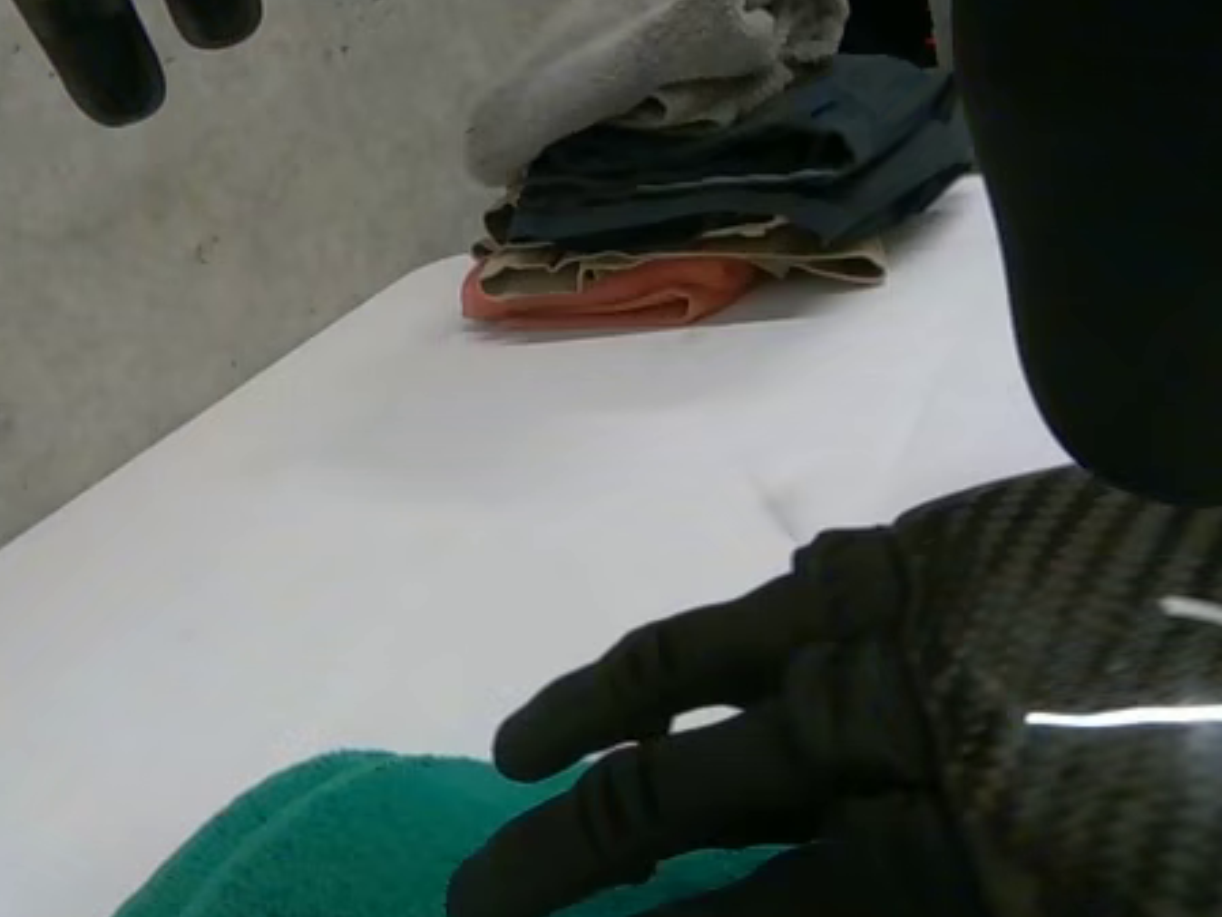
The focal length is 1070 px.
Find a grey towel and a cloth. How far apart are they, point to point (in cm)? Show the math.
Grey towel: at (657, 53), depth: about 57.7 cm
Cloth: at (681, 289), depth: about 63.9 cm
Offset in the image plane: about 12.7 cm
Depth offset = 63.9 - 57.7 = 6.2 cm
Total distance = sqrt(offset in the image plane^2 + depth offset^2) = sqrt(12.7^2 + 6.2^2) = 14.1 cm
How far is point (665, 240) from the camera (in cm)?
63.0
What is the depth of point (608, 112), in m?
0.609
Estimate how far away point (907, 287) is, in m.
0.590
